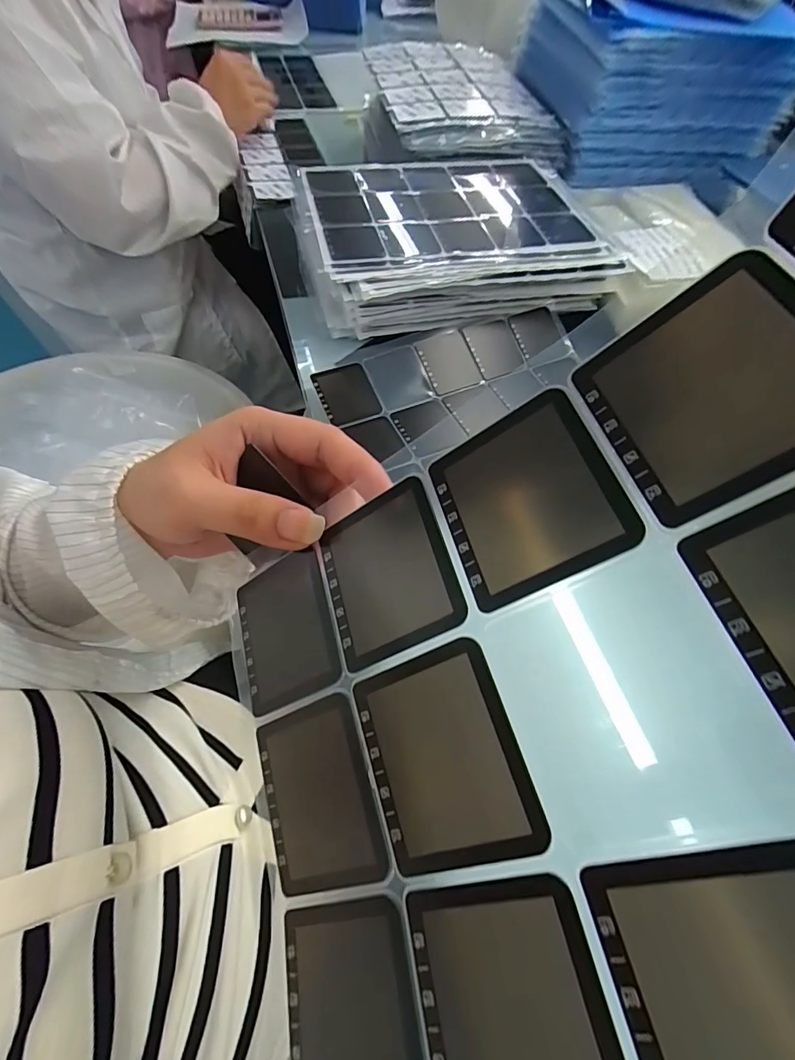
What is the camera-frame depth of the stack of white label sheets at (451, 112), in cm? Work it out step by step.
Opposite edges: (382, 109), (560, 125)
Actual size across the view ≈ 23.0 cm
Apparent size = √((560 - 382)² + (125 - 109)²) = 179 px
Focal length ≈ 450 px
Depth = focal length · actual size / apparent size = 450 · 23.0 / 179 = 57.8 cm
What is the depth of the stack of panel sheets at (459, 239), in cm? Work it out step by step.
Opposite edges: (309, 276), (622, 255)
Actual size across the view ≈ 33.8 cm
Apparent size = √((622 - 309)² + (276 - 255)²) = 314 px
Depth = focal length · actual size / apparent size = 450 · 33.8 / 314 = 48.4 cm
